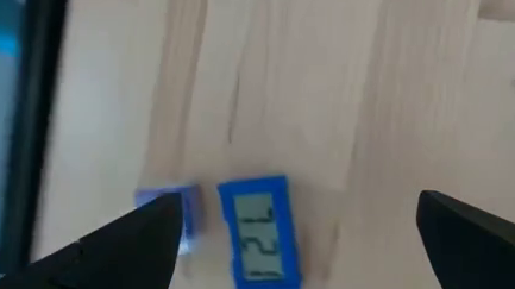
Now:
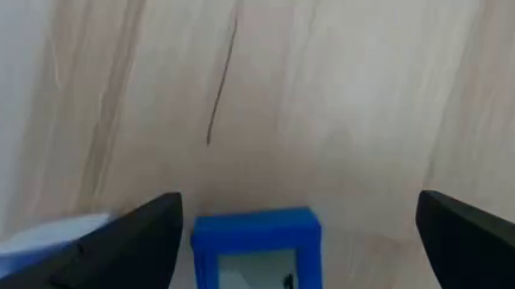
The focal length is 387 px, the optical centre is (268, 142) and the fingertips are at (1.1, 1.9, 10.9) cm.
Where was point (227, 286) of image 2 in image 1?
[240, 213]
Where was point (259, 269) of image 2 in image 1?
[255, 204]
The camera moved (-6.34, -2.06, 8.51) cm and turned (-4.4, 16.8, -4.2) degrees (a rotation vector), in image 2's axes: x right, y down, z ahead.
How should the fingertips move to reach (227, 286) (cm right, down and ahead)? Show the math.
Match in image 1: (240, 213)
Lens distortion: small
With the camera's turn undone = (240, 213) rotated by (4.4, -16.8, 4.2) degrees = (116, 180)
Shift in x = 116 − 227 = -111 px
Pixels from centre = 116 − 268 = -152 px
Depth = (focal length × move right − pixels from centre × move ahead) / shift = (387 × (-6.34) − (-152) × 8.51) / (-111) = (-2453.58 − (-1293.52)) / (-111) = -1160.06 / (-111) = 10.5 cm
Right of the camera = (x − centre x) × depth / focal length = (227 − 268) × 10.5 / 387 = -1.1 cm
Down from the camera = (y − centre y) × depth / focal length = (286 − 142) × 10.5 / 387 = 3.9 cm
From the fingertips = (right, down, depth) − fingertips = (-1.1, 3.9, 10.5) − (1.1, 1.9, 10.9) = (-2.2, 2.0, -0.4) cm
Would the fingertips close on that exact spot? maybe
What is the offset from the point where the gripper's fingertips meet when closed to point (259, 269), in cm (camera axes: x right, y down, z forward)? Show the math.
Match in image 1: (255, 204)
Lens distortion: small
With the camera's turn undone = (255, 204) rotated by (4.4, -16.8, 4.2) degrees = (134, 171)
Shift in x = 134 − 259 = -125 px
Pixels from centre = 134 − 268 = -134 px
Depth = (focal length × move right − pixels from centre × move ahead) / shift = (387 × (-6.34) − (-134) × 8.51) / (-125) = (-2453.58 − (-1140.34)) / (-125) = -1313.24 / (-125) = 10.5 cm
Right of the camera = (x − centre x) × depth / focal length = (259 − 268) × 10.5 / 387 = -0.2 cm
Down from the camera = (y − centre y) × depth / focal length = (269 − 142) × 10.5 / 387 = 3.4 cm
From the fingertips = (right, down, depth) − fingertips = (-0.2, 3.4, 10.5) − (1.1, 1.9, 10.9) = (-1.3, 1.5, -0.4) cm
Would the fingertips close on that exact spot? maybe
